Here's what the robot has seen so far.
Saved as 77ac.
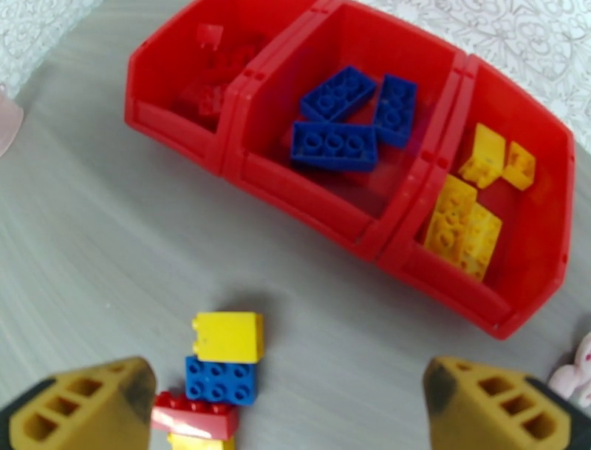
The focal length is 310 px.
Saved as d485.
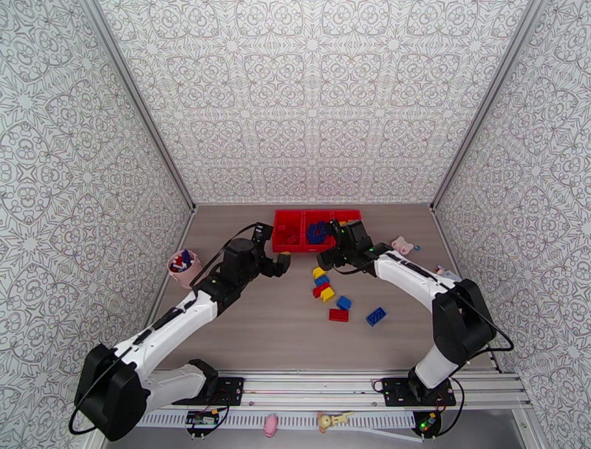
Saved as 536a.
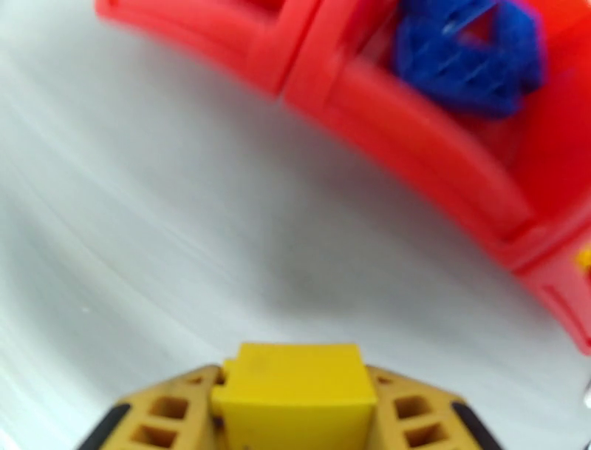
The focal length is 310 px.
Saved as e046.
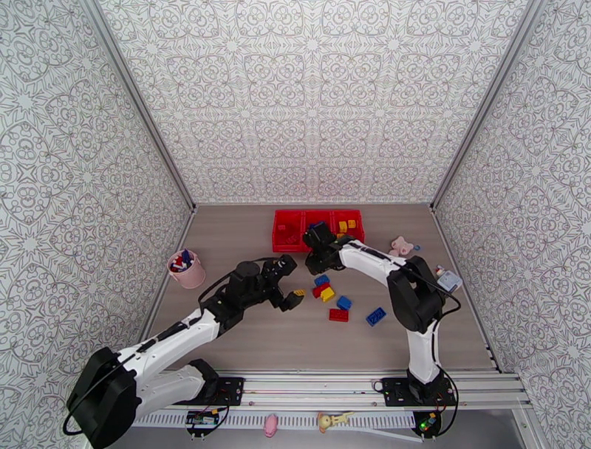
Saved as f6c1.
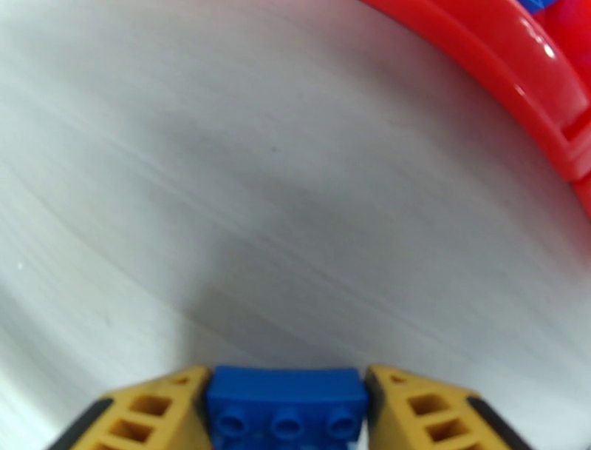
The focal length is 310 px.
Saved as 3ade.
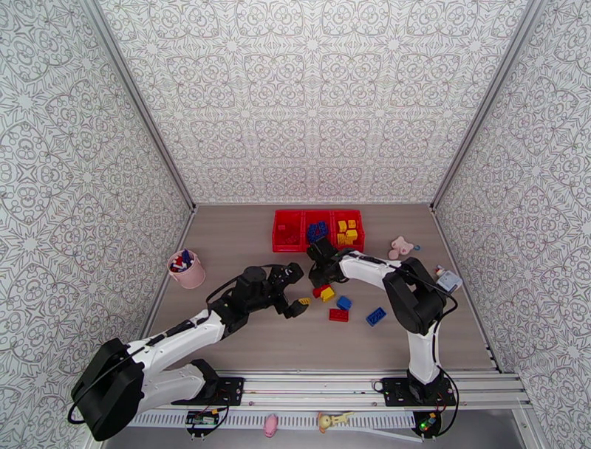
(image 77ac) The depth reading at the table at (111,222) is 24 centimeters.
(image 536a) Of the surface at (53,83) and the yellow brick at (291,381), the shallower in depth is the yellow brick at (291,381).
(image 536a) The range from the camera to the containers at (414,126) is 9 centimeters.
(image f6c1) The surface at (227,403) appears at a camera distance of 7 centimeters.
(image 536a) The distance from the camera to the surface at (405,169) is 10 centimeters.
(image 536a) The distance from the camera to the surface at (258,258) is 14 centimeters.
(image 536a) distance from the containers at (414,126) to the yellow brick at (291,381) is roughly 8 centimeters
